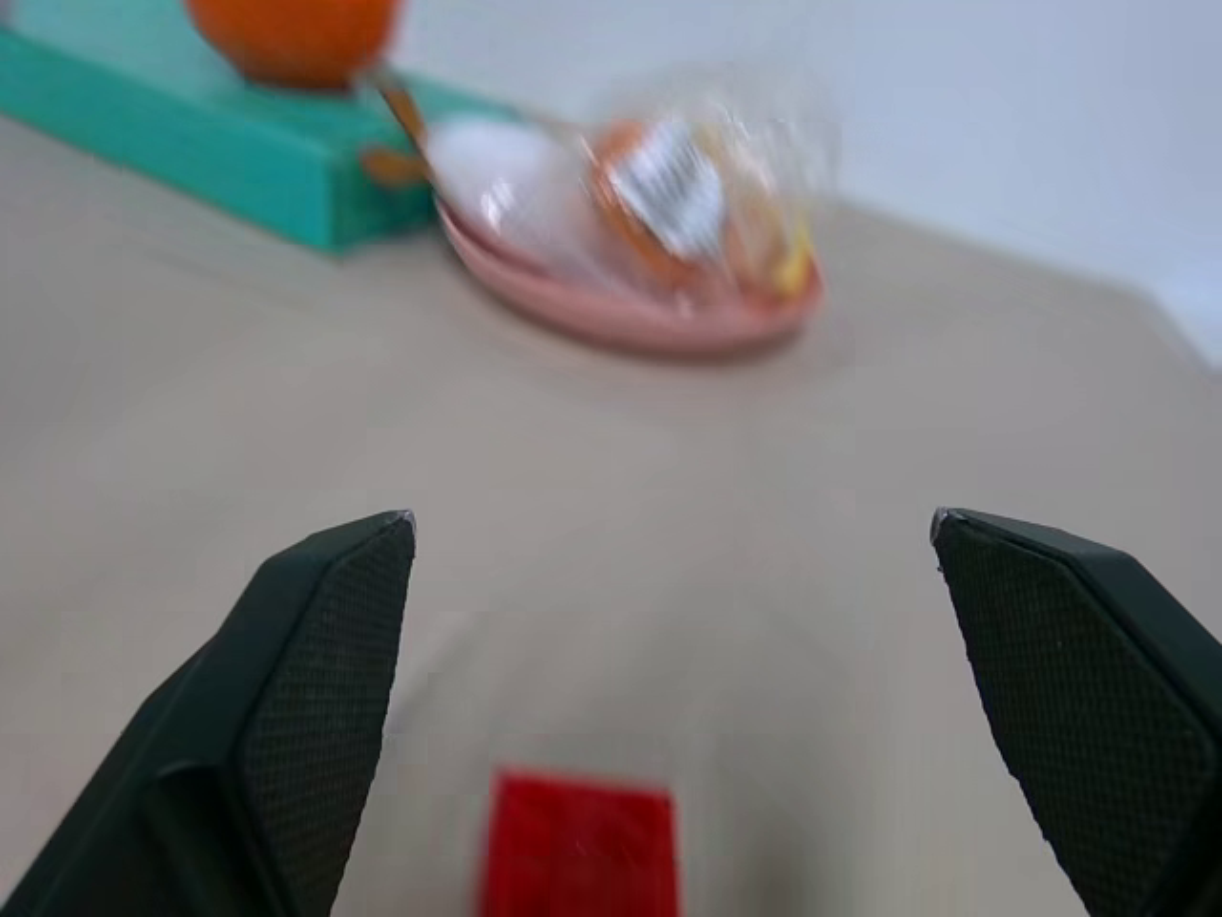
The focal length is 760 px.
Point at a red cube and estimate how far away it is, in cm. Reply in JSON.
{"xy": [579, 851], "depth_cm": 11.7}
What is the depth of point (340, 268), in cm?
31.8
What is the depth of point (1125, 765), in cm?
6.5
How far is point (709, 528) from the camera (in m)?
0.228
